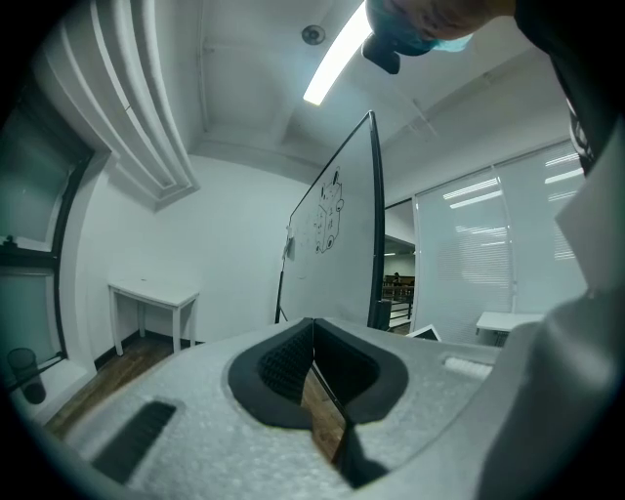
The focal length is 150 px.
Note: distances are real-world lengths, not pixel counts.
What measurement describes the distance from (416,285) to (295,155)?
9.178 feet

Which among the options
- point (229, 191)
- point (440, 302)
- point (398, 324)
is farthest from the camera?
point (398, 324)

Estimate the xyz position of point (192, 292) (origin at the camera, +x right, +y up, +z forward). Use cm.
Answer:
(-137.4, -51.0, 137.5)

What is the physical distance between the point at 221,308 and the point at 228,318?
0.164m

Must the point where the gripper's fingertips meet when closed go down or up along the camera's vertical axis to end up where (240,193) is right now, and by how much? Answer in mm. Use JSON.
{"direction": "up", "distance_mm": 802}

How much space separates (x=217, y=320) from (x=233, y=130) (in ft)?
9.709

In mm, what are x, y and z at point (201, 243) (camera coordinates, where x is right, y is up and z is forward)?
(-1389, 53, 1584)

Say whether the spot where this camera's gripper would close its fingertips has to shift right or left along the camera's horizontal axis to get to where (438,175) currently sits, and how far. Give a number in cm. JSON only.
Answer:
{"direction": "right", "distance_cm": 178.9}

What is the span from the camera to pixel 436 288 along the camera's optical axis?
146.4cm

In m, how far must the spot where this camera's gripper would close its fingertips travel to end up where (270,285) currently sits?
1.913

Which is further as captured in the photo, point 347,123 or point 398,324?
point 398,324

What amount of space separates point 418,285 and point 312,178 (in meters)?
2.329

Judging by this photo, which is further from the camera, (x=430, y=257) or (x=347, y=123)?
(x=347, y=123)

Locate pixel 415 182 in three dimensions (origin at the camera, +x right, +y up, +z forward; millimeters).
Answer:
(1612, 1039, 1940)

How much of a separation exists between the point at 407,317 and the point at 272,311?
12.151ft

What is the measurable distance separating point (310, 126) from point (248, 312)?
3076mm

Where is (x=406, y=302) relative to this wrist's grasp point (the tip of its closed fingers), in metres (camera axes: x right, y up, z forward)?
(2.423, -1.363, 3.227)

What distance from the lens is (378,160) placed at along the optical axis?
0.322 metres

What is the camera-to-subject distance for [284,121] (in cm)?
198.1

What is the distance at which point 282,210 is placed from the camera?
2.072 meters

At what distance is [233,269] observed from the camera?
1.717 metres

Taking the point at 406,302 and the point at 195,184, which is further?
the point at 406,302

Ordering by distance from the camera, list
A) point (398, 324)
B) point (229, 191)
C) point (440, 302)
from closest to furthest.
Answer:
point (440, 302) → point (229, 191) → point (398, 324)

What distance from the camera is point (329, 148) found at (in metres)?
2.619

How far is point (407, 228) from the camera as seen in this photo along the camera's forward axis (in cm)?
334.3

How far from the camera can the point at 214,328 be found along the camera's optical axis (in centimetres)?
152.0

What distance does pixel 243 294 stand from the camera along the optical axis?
1.728 metres
